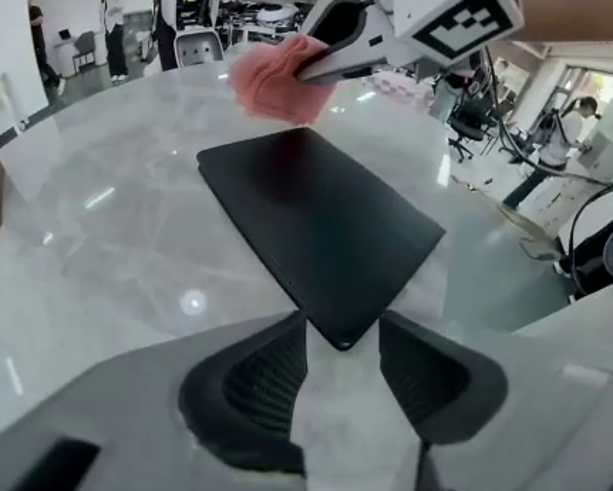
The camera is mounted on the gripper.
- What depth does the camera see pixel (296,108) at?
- It's about 0.224 m away.
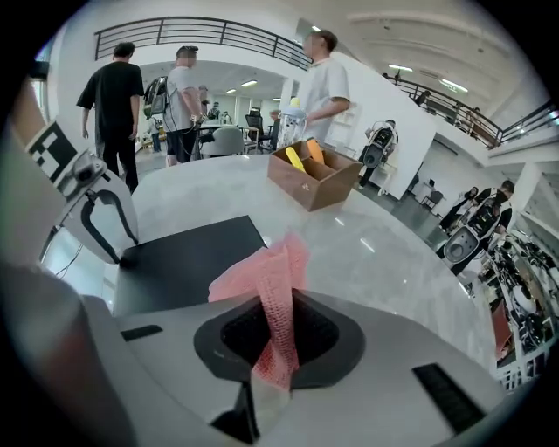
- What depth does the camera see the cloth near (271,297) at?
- It's about 0.080 m away.
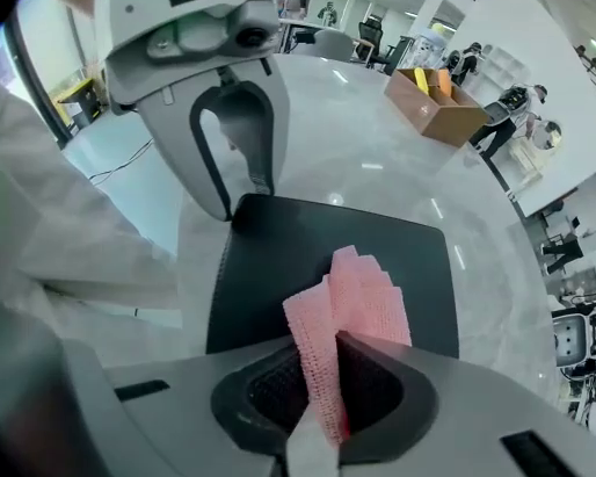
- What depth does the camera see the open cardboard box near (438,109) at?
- It's about 0.234 m away.
